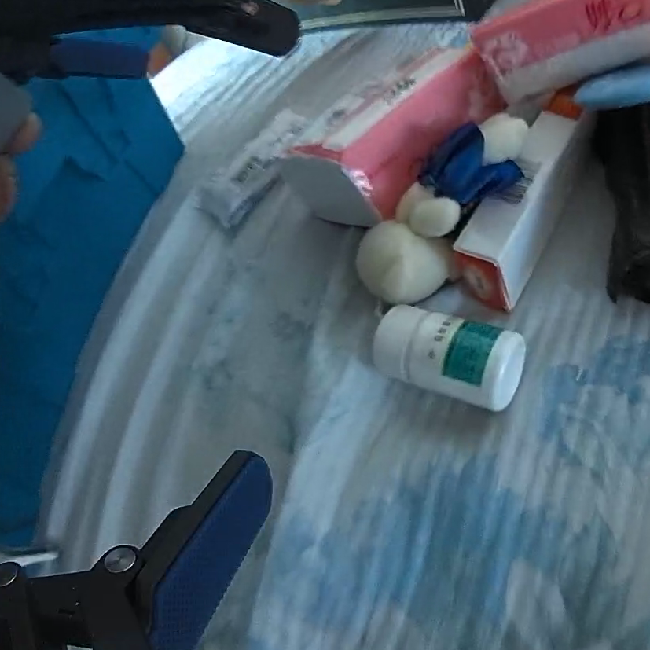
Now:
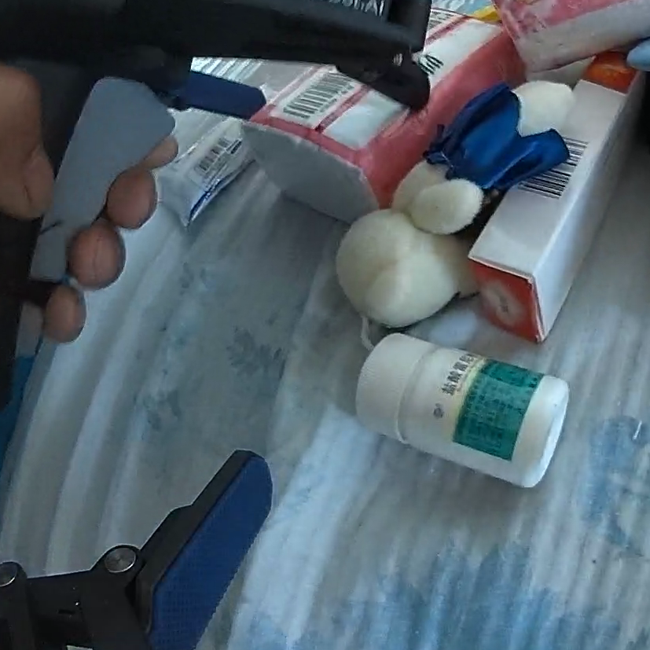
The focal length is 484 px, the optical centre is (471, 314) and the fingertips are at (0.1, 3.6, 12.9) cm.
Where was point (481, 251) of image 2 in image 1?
[460, 244]
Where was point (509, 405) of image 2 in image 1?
[479, 348]
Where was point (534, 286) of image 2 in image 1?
[499, 268]
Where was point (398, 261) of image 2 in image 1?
[403, 257]
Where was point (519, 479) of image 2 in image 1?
[488, 403]
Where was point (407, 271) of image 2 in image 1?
[410, 264]
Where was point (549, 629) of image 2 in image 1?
[513, 520]
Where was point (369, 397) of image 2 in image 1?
[382, 346]
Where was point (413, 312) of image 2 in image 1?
[416, 294]
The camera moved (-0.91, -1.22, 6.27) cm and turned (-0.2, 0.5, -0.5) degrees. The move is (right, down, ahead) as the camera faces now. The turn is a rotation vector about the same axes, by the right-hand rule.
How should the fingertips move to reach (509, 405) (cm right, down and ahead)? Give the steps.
Same point in image 1: (479, 348)
Lens distortion: small
Corrected for the turn = (479, 348) rotated by (0.2, -0.5, 0.5) degrees = (474, 346)
Disparity in y = 346 - 405 = -59 px
Pixels from centre = 346 - 314 = 32 px
Depth = (focal length · move down - pixels from centre · move ahead) / disparity = (484 · (-1.22) - 32 · 6.27) / (-59) = (-590.48 - 200.64) / (-59) = -791.12 / (-59) = 13.4 cm
Right of the camera = (x - centre x) · depth / focal length = (509 - 471) · 13.4 / 484 = 1.1 cm
Down from the camera = (y - centre y) · depth / focal length = (405 - 314) · 13.4 / 484 = 2.5 cm
Offset = (right, down, depth) - fingertips = (1.1, 2.5, 13.4) - (0.1, 3.6, 12.9) = (1.0, -1.1, 0.5) cm
Between the fingers? maybe
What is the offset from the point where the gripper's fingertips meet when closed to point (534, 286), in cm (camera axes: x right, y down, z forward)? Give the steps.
Same point in image 1: (499, 268)
Lens distortion: small
Corrected for the turn = (499, 268) rotated by (0.2, -0.5, 0.5) degrees = (495, 267)
Disparity in x = 495 - 534 = -39 px
Pixels from centre = 495 - 471 = 24 px
Depth = (focal length · move right - pixels from centre · move ahead) / disparity = (484 · (-0.91) - 24 · 6.27) / (-39) = (-440.44 - 150.48) / (-39) = -590.92 / (-39) = 15.2 cm
Right of the camera = (x - centre x) · depth / focal length = (534 - 471) · 15.2 / 484 = 2.0 cm
Down from the camera = (y - centre y) · depth / focal length = (286 - 314) · 15.2 / 484 = -0.9 cm
Offset = (right, down, depth) - fingertips = (2.0, -0.9, 15.2) - (0.1, 3.6, 12.9) = (1.9, -4.5, 2.3) cm
Between the fingers? no
